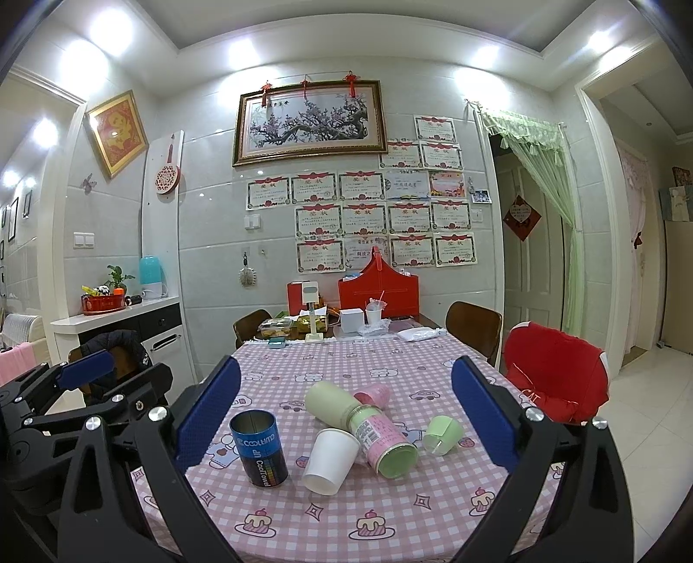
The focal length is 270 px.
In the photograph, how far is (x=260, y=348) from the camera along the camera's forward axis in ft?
3.18

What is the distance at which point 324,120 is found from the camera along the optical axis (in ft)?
4.81

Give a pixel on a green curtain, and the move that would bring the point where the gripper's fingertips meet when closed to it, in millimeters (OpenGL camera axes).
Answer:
[558, 182], offset (1650, 815, -1337)

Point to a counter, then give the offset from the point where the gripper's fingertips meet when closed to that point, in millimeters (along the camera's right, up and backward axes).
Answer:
(390,510), offset (58, -263, -123)

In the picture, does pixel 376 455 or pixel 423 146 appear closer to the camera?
pixel 376 455

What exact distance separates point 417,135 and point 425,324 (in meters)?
1.17

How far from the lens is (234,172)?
150.7cm

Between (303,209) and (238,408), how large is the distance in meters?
1.23

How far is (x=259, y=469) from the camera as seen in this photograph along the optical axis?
0.951ft

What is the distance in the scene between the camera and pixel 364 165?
1509mm

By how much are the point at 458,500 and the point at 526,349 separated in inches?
25.12

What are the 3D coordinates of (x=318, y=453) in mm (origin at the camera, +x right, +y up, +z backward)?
(-38, -241, -321)

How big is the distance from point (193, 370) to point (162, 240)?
3.051ft

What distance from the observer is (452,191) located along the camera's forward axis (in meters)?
1.52

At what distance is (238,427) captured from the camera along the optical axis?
1.048 ft

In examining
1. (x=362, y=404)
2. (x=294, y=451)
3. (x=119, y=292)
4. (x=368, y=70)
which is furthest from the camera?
(x=368, y=70)

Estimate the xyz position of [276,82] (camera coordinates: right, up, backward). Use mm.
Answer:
(-478, 1400, -1443)

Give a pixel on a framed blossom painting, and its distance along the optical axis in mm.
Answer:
[309,121], 1467 mm

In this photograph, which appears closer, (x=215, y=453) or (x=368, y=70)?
(x=215, y=453)

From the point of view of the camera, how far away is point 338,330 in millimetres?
1201
